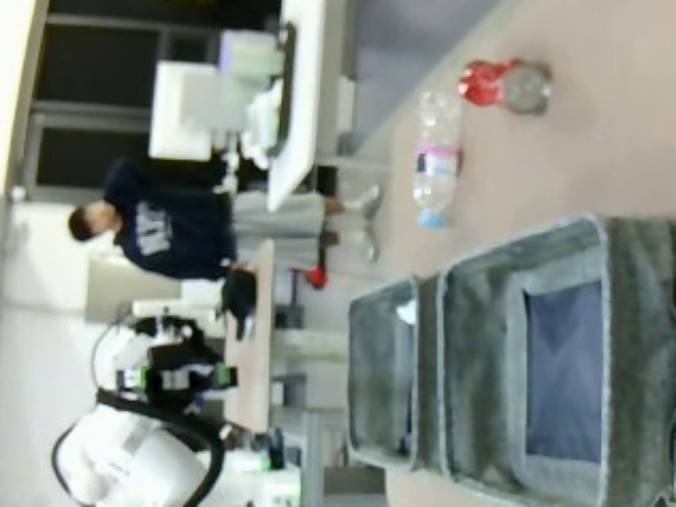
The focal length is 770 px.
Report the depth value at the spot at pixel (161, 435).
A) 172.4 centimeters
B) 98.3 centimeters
B
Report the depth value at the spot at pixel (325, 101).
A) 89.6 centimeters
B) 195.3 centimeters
B
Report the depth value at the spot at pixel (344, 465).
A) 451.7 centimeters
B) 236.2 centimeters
B
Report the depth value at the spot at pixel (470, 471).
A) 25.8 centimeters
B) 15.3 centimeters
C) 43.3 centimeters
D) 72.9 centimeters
D
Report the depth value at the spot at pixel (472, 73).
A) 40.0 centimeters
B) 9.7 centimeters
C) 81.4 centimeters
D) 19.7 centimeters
C
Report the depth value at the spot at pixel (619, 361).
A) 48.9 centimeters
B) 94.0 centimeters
A
